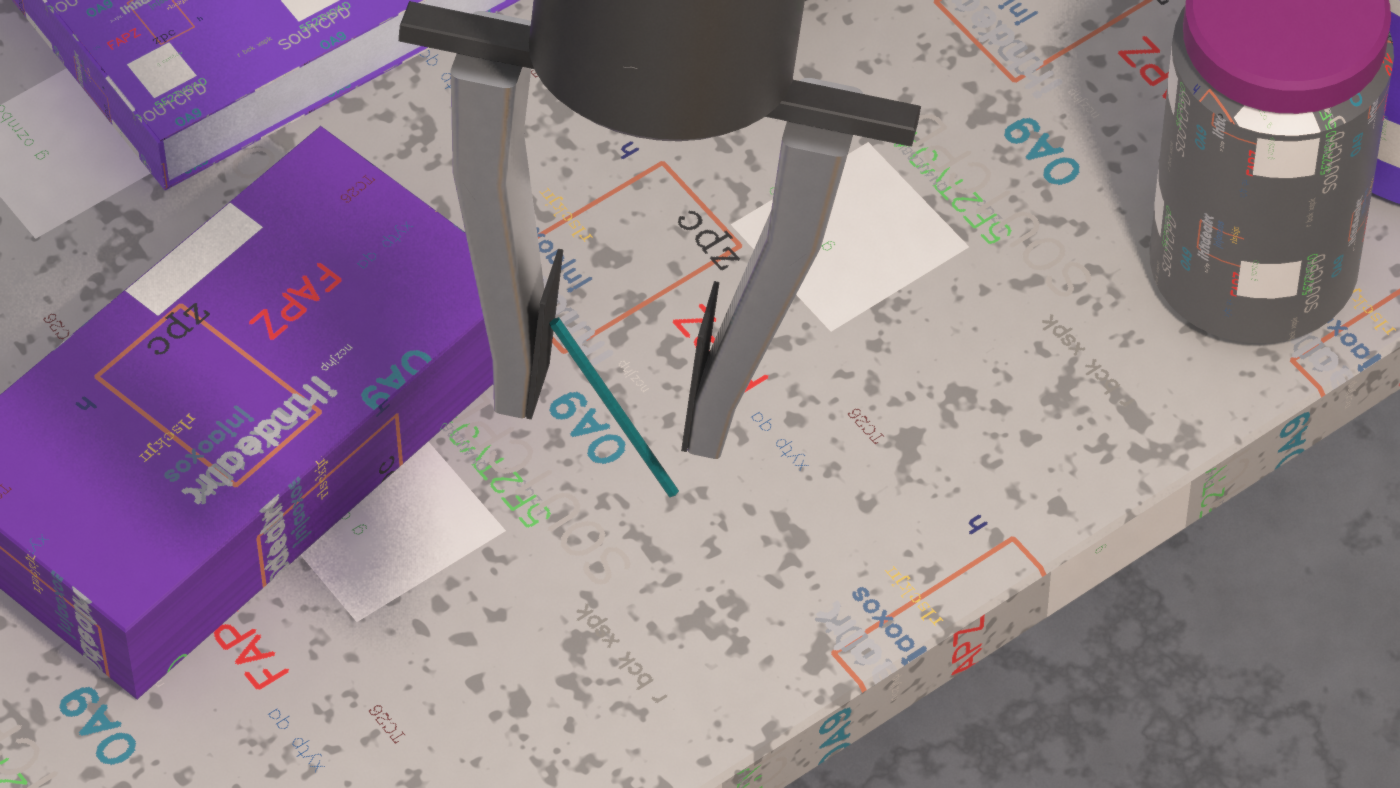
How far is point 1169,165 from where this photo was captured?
1618mm

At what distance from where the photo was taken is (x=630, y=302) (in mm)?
1672

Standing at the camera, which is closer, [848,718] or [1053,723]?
[848,718]

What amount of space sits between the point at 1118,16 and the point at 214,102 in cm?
29.9

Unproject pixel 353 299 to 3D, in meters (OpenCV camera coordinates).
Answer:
(-0.106, -0.029, 1.625)

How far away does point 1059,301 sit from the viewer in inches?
65.81

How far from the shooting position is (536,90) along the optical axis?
1.721 m

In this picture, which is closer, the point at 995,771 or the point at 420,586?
the point at 420,586

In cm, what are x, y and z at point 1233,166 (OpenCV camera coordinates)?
(16.0, -6.8, 158.6)

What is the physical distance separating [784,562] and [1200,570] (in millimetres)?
1030

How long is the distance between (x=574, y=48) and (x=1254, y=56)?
0.338m

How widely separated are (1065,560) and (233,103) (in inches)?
12.08

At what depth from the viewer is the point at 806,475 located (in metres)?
1.634

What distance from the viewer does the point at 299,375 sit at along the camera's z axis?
1609 millimetres

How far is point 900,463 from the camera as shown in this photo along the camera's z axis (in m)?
1.636

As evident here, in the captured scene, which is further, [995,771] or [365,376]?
[995,771]

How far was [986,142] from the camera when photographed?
1.708m

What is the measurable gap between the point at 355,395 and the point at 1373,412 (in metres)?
1.159

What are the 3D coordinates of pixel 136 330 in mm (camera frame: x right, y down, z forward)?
(-172, -19, 1619)

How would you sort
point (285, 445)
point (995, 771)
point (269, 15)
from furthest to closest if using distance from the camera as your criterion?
point (995, 771) > point (269, 15) > point (285, 445)

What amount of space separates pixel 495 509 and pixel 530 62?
13.10 inches

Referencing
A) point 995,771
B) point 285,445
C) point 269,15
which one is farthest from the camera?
point 995,771

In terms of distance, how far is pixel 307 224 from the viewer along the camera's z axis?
1642 millimetres
